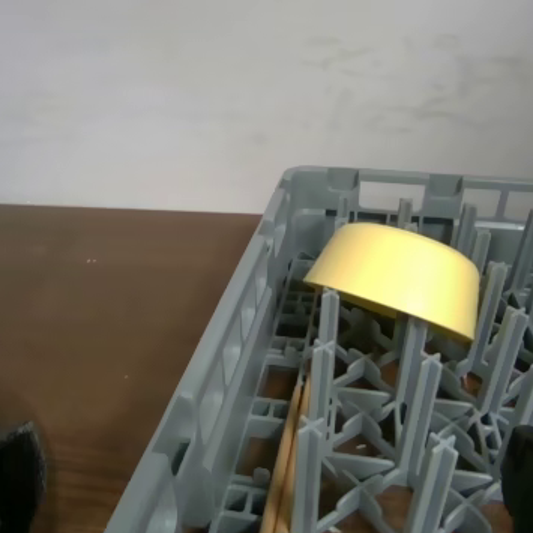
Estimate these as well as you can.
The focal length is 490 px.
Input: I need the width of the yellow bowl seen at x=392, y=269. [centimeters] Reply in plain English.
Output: The real width of the yellow bowl seen at x=392, y=269 is roughly 5.0 cm.
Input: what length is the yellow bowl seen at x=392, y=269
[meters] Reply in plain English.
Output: The estimate for the length of the yellow bowl seen at x=392, y=269 is 0.098 m.
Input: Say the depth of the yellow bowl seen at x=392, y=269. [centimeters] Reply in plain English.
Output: Measured from the camera, the yellow bowl seen at x=392, y=269 is 28.3 cm away.
